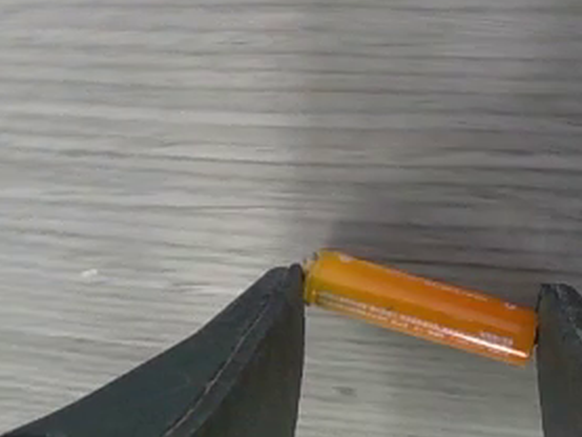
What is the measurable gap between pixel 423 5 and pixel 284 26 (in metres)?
0.026

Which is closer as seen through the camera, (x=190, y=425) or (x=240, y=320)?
(x=190, y=425)

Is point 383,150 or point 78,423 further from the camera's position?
point 383,150

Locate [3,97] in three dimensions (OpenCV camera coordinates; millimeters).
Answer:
(-57, -24, 176)

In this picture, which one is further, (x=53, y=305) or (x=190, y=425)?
(x=53, y=305)

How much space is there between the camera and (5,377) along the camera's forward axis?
193 millimetres

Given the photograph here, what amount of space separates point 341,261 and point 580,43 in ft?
0.188

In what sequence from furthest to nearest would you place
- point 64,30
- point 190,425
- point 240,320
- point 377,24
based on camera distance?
point 64,30 > point 377,24 > point 240,320 > point 190,425

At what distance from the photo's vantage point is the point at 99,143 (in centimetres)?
17.1

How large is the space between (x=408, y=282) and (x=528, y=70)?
0.141ft

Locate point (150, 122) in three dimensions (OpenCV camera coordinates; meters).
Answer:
(-0.026, -0.019, 0.165)

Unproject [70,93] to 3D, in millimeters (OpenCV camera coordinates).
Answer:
(-42, -25, 170)

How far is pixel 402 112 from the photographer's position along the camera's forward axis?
147mm

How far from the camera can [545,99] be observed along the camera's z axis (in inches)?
5.41

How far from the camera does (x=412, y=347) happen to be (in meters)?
0.157

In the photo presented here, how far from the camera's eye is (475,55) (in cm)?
14.0

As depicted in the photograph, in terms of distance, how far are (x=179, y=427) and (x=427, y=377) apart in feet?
0.270

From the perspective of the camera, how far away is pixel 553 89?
0.447 feet

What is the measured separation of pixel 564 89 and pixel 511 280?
0.118 ft

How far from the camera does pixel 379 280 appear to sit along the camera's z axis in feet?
0.482

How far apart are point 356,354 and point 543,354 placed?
40 mm

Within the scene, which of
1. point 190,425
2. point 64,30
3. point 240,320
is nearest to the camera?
point 190,425

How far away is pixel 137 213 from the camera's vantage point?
6.74 inches
